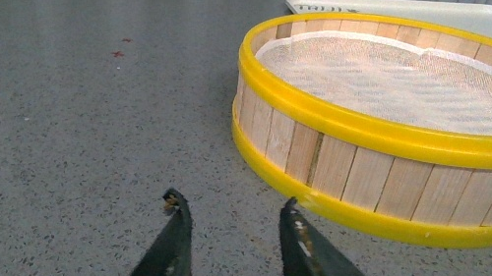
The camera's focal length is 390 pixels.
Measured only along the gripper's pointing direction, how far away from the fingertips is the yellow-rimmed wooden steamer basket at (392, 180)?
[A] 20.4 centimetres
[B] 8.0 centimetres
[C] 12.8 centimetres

[B]

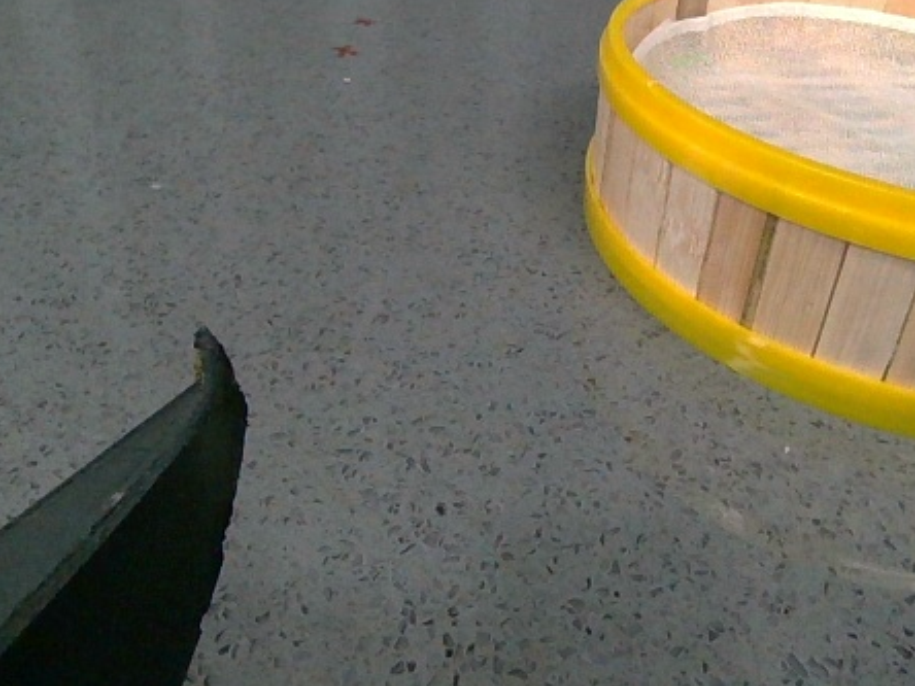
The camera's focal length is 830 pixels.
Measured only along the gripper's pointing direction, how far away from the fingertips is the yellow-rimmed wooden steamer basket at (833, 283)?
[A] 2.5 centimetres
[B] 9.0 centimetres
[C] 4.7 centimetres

[B]

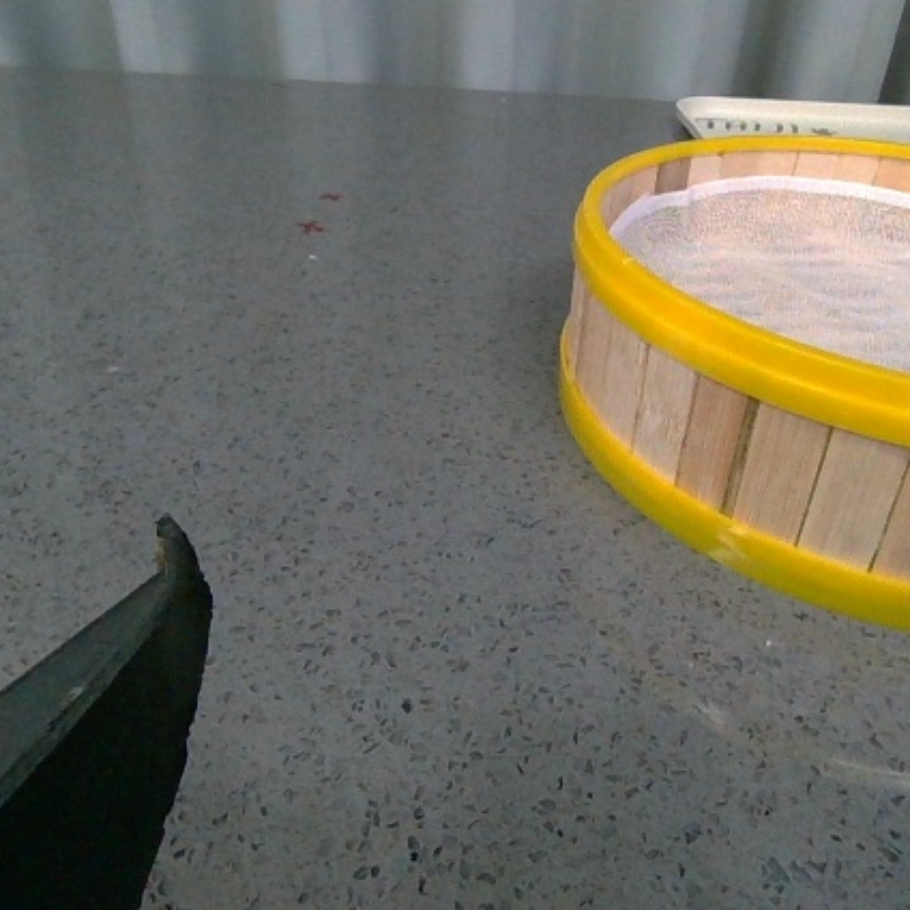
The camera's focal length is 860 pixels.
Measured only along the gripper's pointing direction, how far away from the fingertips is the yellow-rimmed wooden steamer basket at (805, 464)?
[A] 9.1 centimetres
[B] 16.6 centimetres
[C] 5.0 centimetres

[A]

